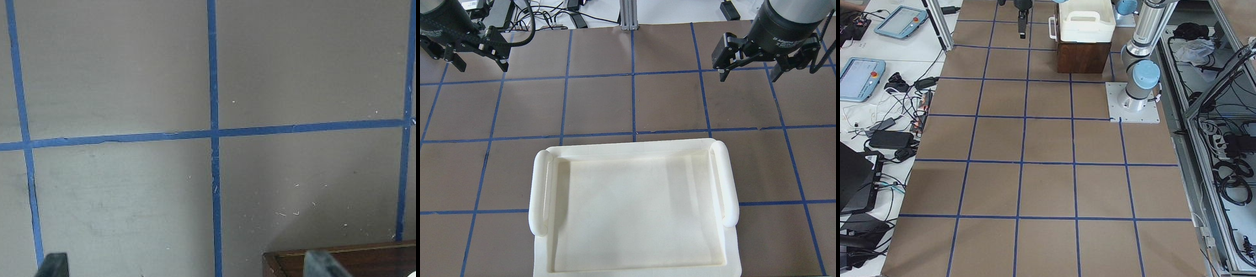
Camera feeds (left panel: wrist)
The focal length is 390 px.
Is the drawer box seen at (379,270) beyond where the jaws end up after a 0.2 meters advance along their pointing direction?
yes

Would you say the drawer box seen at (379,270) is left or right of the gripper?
right

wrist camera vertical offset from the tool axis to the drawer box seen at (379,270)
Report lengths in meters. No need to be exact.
down by 0.15 meters

